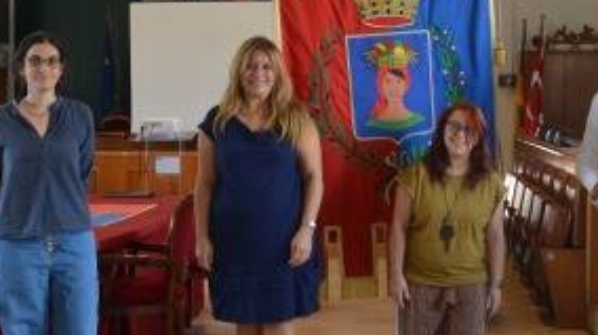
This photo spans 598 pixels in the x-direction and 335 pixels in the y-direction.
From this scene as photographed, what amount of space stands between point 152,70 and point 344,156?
6.51 m

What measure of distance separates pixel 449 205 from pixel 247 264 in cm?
73

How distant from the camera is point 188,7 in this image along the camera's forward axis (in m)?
10.1

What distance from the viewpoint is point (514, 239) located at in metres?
6.34

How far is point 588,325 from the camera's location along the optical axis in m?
4.65

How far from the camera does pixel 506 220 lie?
22.0 feet

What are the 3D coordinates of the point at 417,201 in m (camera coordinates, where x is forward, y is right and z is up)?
(3.50, 0.42, -0.12)

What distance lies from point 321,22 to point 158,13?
6425mm

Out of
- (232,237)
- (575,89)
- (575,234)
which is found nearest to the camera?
(232,237)

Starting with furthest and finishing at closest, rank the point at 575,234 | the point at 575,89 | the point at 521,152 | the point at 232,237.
the point at 575,89, the point at 521,152, the point at 575,234, the point at 232,237

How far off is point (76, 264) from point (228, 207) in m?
0.56

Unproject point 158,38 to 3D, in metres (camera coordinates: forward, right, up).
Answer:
(10.11, -1.37, 1.28)

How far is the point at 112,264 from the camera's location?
15.1ft

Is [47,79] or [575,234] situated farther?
[575,234]

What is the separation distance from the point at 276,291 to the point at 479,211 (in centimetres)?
76

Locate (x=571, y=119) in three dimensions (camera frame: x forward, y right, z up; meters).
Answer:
(9.36, 2.65, 0.47)

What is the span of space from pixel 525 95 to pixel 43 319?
6964 millimetres

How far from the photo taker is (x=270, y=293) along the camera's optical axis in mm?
3433

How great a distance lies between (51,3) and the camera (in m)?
10.7

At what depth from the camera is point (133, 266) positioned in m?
4.84

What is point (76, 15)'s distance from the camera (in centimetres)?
1068

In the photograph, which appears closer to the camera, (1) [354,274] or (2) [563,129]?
(1) [354,274]

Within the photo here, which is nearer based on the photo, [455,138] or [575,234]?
[455,138]
